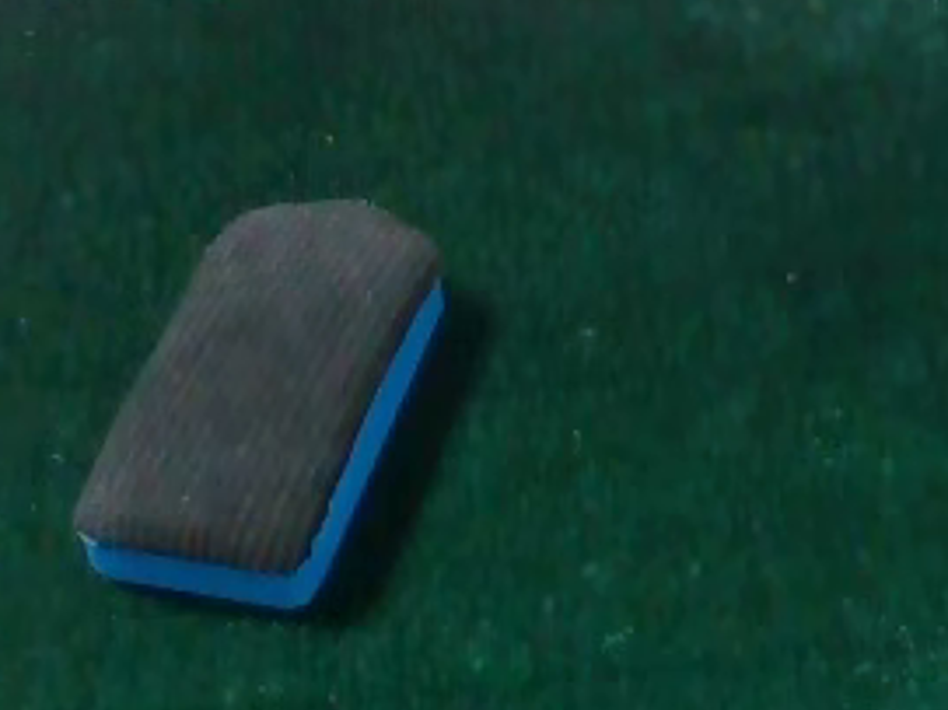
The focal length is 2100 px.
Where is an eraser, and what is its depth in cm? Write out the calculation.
Location: (260, 407)
Opposite edges: (154, 353), (381, 454)
Span in pixels = sqrt((381 - 154)**2 + (454 - 353)**2) = 248 px
Real span ~ 5.8 cm
Depth = focal length * real span / span in pixels = 2100 * 5.8 / 248 = 49.1 cm
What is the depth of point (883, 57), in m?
0.608
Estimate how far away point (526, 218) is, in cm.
56.8
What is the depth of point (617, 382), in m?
0.527
